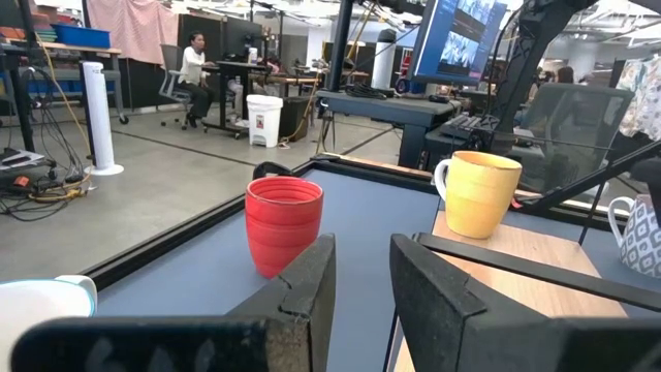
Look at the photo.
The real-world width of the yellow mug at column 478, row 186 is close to 4.3 inches.
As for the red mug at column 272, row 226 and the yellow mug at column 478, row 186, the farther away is the yellow mug.
